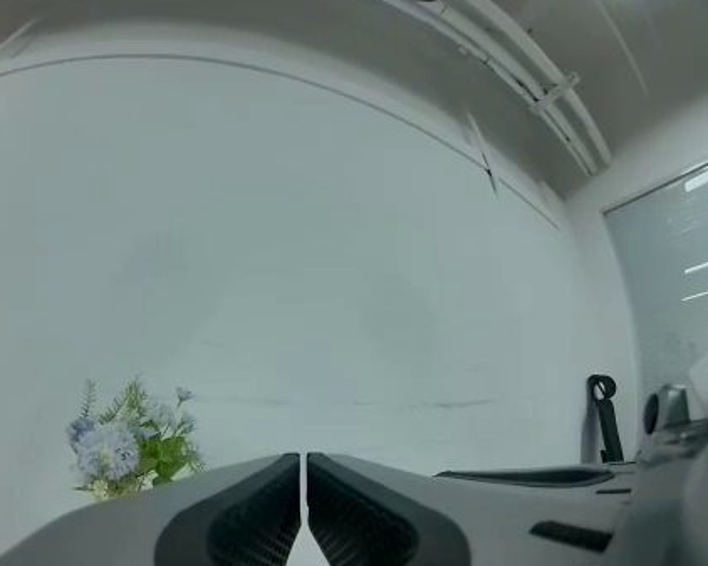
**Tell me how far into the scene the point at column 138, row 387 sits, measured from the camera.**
The point at column 138, row 387 sits 20.7 centimeters from the camera.

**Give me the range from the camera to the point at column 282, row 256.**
Seen from the camera, the point at column 282, row 256 lies at a depth of 52.1 centimeters.

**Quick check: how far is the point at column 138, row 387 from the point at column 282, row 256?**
The direct distance between the point at column 138, row 387 and the point at column 282, row 256 works out to 37.0 centimeters.

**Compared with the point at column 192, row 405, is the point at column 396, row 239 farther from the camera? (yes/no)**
yes

